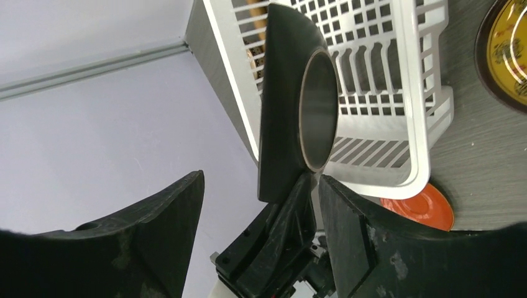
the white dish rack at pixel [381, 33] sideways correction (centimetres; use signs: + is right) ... 15.9
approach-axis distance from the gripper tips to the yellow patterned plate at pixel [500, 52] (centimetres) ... 16.7
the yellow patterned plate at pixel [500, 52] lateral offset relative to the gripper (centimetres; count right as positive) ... 24.2
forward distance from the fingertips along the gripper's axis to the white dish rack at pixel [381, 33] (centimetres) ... 26.9
